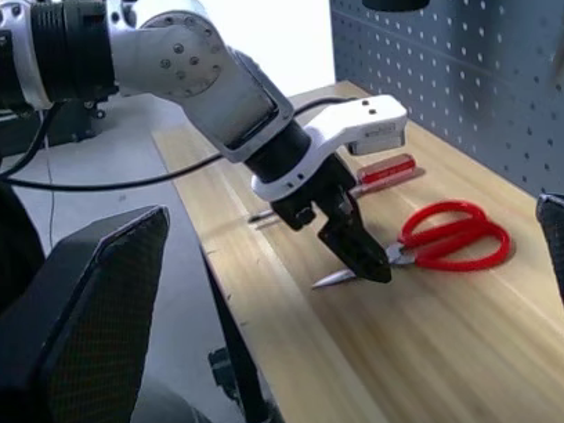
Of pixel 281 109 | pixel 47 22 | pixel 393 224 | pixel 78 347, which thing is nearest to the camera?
pixel 78 347

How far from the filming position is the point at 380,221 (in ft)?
1.67

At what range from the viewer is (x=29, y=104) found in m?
0.33

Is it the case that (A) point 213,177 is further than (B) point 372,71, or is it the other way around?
(B) point 372,71

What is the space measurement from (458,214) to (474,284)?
9.3cm

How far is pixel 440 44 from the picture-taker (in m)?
0.58

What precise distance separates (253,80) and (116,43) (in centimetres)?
9.1

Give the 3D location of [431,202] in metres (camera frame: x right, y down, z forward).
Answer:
(0.145, -0.009, 0.520)

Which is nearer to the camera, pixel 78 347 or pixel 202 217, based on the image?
pixel 78 347

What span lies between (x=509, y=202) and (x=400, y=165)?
0.385ft

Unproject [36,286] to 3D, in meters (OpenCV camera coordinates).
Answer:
(-0.031, 0.009, 0.070)

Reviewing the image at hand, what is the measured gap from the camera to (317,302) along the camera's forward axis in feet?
1.42

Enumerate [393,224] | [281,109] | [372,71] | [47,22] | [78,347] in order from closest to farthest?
1. [78,347]
2. [47,22]
3. [281,109]
4. [393,224]
5. [372,71]

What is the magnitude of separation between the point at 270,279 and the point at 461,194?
20.7cm

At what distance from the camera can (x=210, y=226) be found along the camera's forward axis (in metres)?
0.54

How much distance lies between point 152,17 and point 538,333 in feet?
1.07

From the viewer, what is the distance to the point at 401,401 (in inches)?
13.67

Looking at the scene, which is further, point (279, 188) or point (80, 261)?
point (279, 188)

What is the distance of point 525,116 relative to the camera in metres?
0.50

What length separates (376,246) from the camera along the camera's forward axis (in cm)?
44.2

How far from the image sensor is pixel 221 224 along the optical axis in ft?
1.77

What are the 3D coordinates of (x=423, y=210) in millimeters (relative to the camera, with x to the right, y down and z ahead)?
(131, -1, 500)

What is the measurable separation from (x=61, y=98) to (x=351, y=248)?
235 millimetres
